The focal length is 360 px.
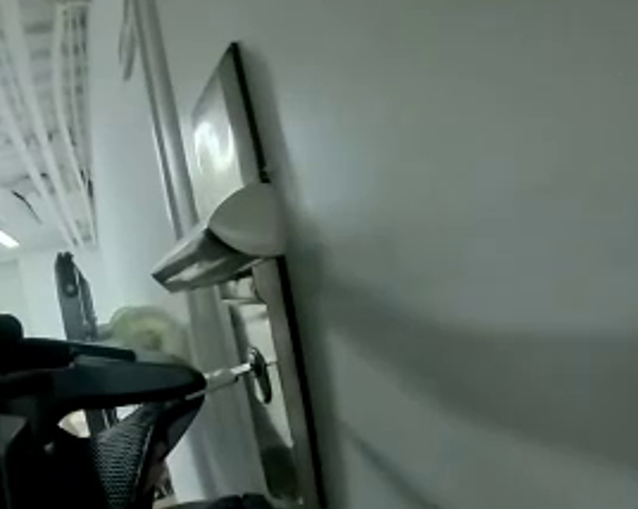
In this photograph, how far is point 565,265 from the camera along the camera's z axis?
8.9cm

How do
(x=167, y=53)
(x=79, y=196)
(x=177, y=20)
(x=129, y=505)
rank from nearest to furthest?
(x=129, y=505) → (x=177, y=20) → (x=167, y=53) → (x=79, y=196)

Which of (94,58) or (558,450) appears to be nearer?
(558,450)

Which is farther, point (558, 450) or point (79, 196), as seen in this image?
point (79, 196)

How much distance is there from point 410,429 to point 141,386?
0.135 m

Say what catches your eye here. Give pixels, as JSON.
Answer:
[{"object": "lock plate", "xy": [255, 277]}]

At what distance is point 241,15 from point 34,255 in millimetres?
5702

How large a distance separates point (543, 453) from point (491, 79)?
10.8 cm

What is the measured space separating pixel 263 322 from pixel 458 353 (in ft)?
0.388

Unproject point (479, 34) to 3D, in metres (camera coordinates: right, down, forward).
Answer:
(0.047, -0.063, 0.097)

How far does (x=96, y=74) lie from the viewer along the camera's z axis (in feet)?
3.740

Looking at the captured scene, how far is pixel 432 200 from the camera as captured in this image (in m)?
0.121

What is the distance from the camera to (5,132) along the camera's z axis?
6.750 feet

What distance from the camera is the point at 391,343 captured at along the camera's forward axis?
143mm

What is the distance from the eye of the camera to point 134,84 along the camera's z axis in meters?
0.580

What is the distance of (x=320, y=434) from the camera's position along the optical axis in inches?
7.78

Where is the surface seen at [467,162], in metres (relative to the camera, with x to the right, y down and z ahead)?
(0.045, -0.028, 0.109)

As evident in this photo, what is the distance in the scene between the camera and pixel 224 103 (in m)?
0.207
